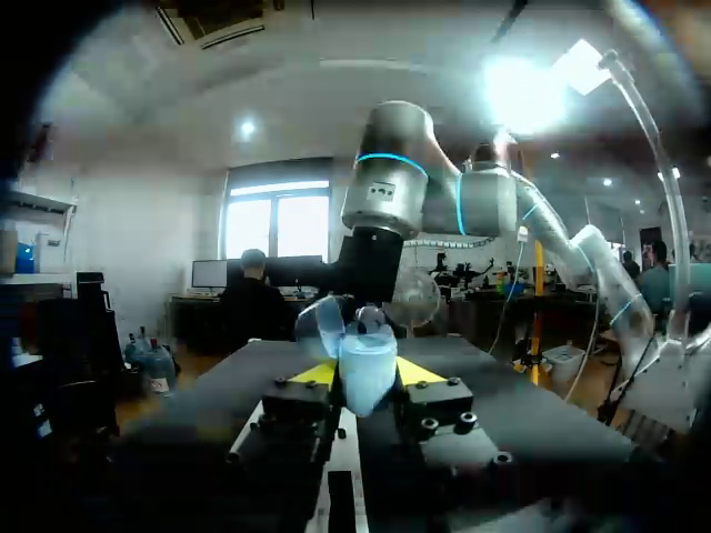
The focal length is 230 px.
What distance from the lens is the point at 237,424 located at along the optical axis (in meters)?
0.247

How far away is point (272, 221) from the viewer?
2882 mm

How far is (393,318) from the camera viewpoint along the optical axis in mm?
1251

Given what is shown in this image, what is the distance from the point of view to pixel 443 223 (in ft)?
1.108

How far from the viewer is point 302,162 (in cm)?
281.6

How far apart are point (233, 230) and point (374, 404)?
3395 millimetres

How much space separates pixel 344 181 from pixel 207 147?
1881 millimetres

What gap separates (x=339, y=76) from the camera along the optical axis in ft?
4.809

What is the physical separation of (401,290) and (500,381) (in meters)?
0.879

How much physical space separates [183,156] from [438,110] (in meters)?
3.138

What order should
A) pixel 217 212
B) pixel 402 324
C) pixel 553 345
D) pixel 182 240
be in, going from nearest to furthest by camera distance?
pixel 402 324
pixel 553 345
pixel 182 240
pixel 217 212

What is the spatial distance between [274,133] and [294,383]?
283.4 centimetres

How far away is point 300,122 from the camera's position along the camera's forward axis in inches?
81.21

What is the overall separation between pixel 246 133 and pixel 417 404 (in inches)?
114.22

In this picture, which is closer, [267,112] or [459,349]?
[459,349]

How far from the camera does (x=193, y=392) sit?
0.304 meters

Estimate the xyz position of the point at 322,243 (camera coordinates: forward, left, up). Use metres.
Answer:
(2.895, 0.545, 0.350)

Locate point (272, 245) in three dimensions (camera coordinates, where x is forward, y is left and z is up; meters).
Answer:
(2.882, 1.221, 0.335)

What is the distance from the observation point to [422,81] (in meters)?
1.531

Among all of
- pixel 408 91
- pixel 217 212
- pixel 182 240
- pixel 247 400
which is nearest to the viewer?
pixel 247 400

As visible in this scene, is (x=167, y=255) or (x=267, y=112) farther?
(x=167, y=255)

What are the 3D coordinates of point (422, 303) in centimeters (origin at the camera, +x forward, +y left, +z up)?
(117.3, -29.1, -16.5)
